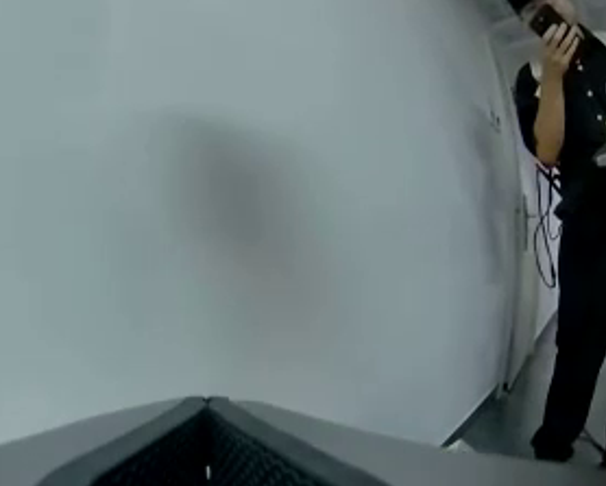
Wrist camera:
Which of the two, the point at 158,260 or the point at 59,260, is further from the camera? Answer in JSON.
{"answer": "point at 158,260"}
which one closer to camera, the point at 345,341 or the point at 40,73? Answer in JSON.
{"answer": "point at 40,73"}
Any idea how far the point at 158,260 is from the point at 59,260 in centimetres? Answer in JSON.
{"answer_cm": 13.0}
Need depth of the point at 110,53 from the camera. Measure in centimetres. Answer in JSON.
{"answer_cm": 35.7}
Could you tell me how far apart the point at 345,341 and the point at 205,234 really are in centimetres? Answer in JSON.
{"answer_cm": 40.0}
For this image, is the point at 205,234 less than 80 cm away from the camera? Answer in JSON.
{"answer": true}
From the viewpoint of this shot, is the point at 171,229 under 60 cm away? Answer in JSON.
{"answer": true}
